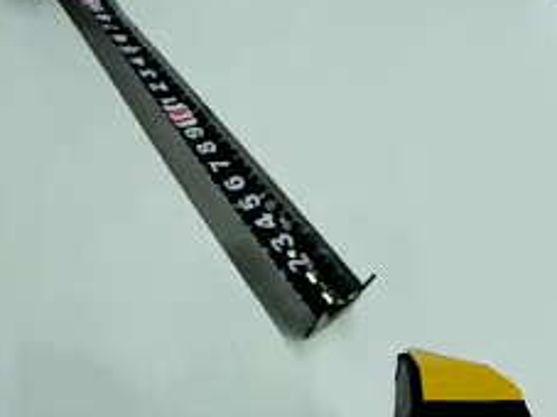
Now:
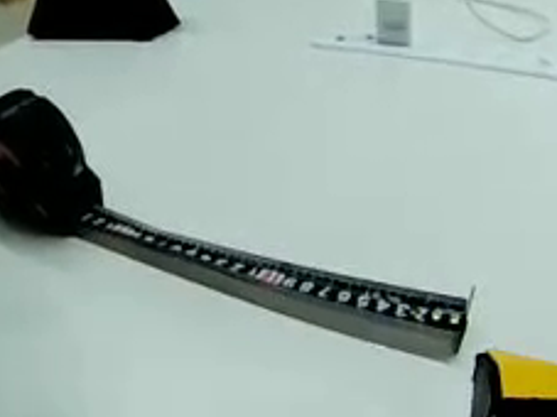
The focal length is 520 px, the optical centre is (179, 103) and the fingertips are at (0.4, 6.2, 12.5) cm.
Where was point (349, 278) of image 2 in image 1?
[257, 168]
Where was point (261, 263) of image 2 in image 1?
[185, 96]
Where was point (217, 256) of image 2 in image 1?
[150, 65]
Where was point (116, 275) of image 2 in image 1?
[53, 38]
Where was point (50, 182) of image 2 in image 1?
out of view
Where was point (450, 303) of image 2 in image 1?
[339, 273]
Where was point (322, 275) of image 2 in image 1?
[232, 146]
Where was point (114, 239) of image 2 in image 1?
[74, 3]
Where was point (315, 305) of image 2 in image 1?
[199, 174]
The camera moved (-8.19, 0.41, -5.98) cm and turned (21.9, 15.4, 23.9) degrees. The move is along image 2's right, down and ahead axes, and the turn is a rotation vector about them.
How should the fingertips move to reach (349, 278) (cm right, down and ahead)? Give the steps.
In image 1: (257, 168)
Lens distortion: too large to triangulate
Depth by eye ≈ 23.9 cm
Right of the camera ≈ 8.5 cm
Down from the camera ≈ 8.7 cm
Offset = (right, down, depth) - fingertips = (8.5, 8.7, 23.9) - (0.4, 6.2, 12.5) = (8.1, 2.5, 11.4) cm
Between the fingers? no
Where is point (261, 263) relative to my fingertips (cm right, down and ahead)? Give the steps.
In image 1: (185, 96)
Lens distortion: small
Corrected for the turn = (185, 96) rotated by (-21.9, -15.4, -23.9) degrees = (81, 332)
Disparity in x = 81 - 261 = -180 px
Pixels from centre = 81 - 179 = -98 px
Depth = (focal length × move right - pixels from centre × move ahead) / disparity = (520 × (-8.19) - (-98) × (-5.98)) / (-180) = (-4258.8 - 586.04) / (-180) = -4844.84 / (-180) = 26.9 cm
Right of the camera ≈ 4.4 cm
Down from the camera ≈ 8.7 cm
Offset = (right, down, depth) - fingertips = (4.4, 8.7, 26.9) - (0.4, 6.2, 12.5) = (4.0, 2.5, 14.4) cm
Between the fingers? no
